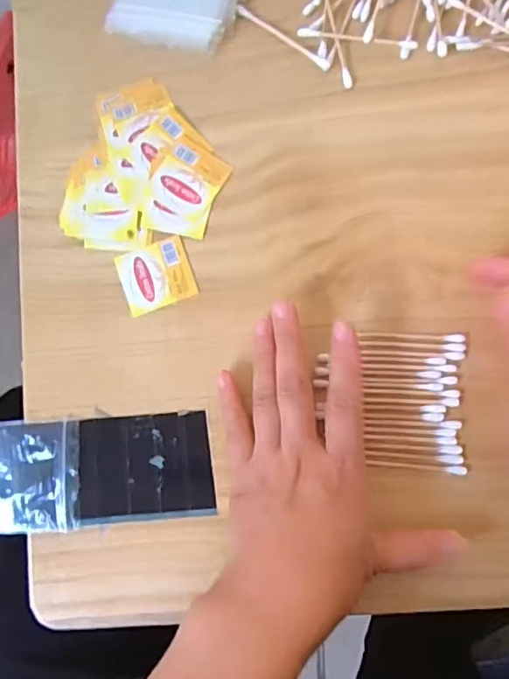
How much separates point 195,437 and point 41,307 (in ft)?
0.408

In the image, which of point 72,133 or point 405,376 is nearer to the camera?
point 405,376

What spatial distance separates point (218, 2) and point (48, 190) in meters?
0.155

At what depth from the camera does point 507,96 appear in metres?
0.321

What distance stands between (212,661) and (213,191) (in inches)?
9.78

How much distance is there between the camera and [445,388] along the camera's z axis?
305mm

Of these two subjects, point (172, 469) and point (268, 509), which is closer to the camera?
point (268, 509)

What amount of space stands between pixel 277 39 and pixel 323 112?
0.056m

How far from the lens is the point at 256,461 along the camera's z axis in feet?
0.940

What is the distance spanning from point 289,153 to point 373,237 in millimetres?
72

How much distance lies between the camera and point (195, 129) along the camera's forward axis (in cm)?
33.9

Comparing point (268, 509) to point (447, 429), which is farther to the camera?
point (447, 429)

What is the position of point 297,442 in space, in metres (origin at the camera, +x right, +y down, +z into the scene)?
(0.022, 0.053, 0.281)

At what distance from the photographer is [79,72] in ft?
1.150

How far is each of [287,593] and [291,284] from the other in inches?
6.47

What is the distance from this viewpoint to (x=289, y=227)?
0.324m

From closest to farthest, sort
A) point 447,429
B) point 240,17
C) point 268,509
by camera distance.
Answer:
point 268,509
point 447,429
point 240,17

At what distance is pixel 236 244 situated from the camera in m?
0.327

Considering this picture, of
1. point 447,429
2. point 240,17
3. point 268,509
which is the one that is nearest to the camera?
point 268,509

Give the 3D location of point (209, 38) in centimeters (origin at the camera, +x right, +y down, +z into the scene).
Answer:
(-2.8, -18.6, 33.6)

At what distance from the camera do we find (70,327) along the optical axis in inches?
12.97

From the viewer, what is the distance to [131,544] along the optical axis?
1.022 feet

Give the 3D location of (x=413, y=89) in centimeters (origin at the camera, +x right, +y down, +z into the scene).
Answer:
(9.6, -15.1, 32.9)
